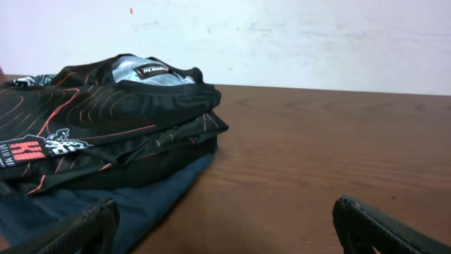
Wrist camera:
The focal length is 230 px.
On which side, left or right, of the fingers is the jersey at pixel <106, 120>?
left
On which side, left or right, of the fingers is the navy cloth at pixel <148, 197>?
left
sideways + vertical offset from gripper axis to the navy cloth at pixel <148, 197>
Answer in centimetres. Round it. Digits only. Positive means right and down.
(-8, 10)
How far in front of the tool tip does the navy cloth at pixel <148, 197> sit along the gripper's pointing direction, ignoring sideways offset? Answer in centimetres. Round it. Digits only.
11
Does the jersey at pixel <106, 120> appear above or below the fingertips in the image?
above
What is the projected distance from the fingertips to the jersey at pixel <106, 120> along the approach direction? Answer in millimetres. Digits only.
146
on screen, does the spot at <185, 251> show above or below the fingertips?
below
